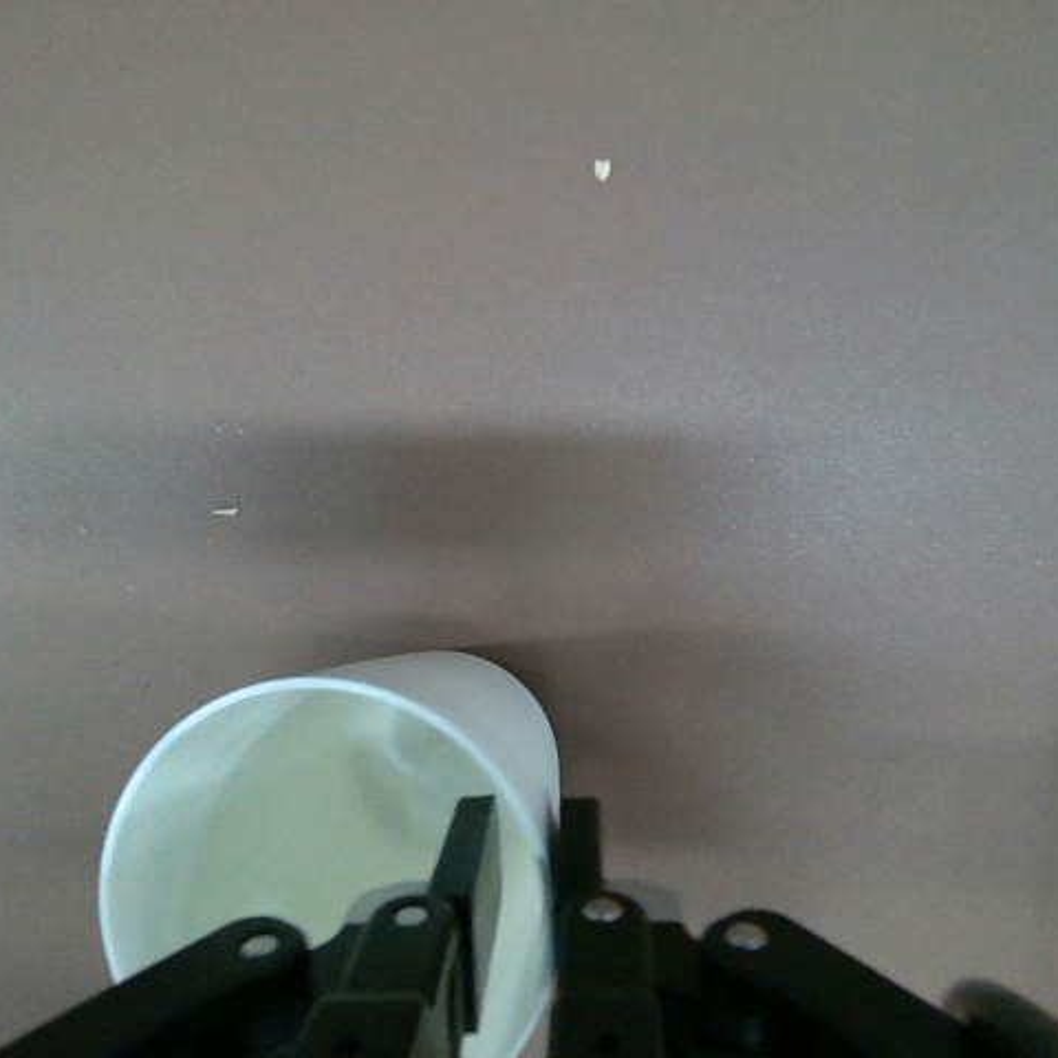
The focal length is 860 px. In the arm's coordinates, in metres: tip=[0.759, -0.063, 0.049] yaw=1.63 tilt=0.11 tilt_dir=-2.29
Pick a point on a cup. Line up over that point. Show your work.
Cup: at (305, 847)
Where the gripper would land: (526, 842)
Error right in the picture: about -0.051 m
Error up in the picture: about -0.009 m
Picture right, in the arm's axes = (cos(yaw), sin(yaw)) = (cos(1.63), sin(1.63)) = (-0.059, 0.998)
Picture up, in the arm's axes = (-sin(yaw), cos(yaw)) = (-0.998, -0.059)
Move = error right * picture right + error up * picture up = -0.051 * (-0.059, 0.998) + (-0.009) * (-0.998, -0.059) = (0.012, -0.050) m
Target = tip + move = (0.759, -0.063) + (0.012, -0.050) = (0.771, -0.113) m
Distance to move = sqrt(0.012^2 + (-0.050)^2) = 0.051 m
Lined up to begin with (within 0.02 m)? 0.051 >= 0.02, so no
